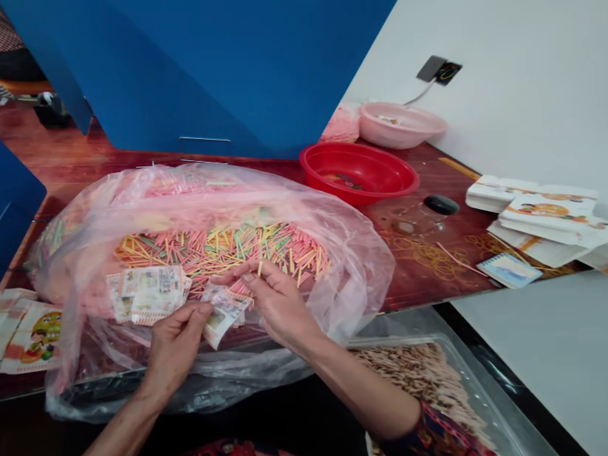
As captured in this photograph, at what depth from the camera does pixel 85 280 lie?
0.820 ft

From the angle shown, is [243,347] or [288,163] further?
[288,163]

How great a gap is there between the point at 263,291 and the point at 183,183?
337 millimetres

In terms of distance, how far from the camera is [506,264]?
680 millimetres

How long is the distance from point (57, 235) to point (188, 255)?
220mm

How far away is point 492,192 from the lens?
0.816 meters

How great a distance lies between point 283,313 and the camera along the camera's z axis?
244mm

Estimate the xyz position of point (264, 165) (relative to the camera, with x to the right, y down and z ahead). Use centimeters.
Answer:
(-12.8, -26.8, 74.0)

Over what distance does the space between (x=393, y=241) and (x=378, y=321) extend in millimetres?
775

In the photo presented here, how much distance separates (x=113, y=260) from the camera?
12.35 inches

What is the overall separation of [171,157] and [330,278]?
621 millimetres

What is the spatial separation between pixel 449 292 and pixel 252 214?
1.521 feet

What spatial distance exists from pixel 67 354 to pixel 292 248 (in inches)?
16.16

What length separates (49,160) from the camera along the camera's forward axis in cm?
47.7

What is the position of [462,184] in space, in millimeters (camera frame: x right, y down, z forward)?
(529, -203, 987)

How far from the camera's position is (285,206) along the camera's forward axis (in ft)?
1.550

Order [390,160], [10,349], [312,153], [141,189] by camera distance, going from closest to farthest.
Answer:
[10,349]
[141,189]
[312,153]
[390,160]

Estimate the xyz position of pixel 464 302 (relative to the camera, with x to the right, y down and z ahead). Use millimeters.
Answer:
(697, 450, 1273)

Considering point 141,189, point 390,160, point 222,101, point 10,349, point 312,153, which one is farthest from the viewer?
point 390,160

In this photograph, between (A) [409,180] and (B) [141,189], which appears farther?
(A) [409,180]

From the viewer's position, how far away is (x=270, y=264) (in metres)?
0.287

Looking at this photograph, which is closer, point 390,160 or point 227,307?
point 227,307

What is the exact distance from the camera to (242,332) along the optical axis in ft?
1.174
